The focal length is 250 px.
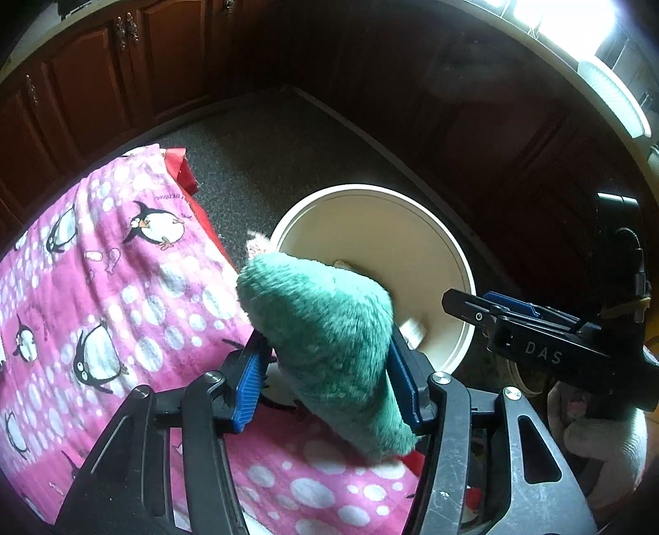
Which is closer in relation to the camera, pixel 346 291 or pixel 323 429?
pixel 346 291

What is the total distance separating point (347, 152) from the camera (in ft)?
3.35

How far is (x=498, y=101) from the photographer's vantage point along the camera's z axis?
19.88 inches

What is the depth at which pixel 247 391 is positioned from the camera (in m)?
0.08

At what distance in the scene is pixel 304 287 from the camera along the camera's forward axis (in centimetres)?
9.0

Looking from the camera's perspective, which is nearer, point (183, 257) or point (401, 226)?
point (183, 257)

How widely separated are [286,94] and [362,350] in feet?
4.93

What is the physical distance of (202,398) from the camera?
6.4 centimetres

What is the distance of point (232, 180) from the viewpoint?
2.830 feet

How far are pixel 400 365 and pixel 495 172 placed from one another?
0.88 m

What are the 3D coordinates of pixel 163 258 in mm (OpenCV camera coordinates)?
(-112, -8, 150)

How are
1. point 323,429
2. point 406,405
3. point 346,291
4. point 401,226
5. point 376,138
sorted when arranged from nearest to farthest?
point 406,405 < point 346,291 < point 323,429 < point 401,226 < point 376,138

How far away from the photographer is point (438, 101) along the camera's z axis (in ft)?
2.21

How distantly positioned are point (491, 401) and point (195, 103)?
4.389 feet

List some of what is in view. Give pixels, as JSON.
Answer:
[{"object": "penguin-cloth worktop", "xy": [103, 288]}]

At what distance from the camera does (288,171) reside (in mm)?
923

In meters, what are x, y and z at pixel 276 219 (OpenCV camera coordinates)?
(-0.163, -0.168, 0.825)

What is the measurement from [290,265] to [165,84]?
1176 mm
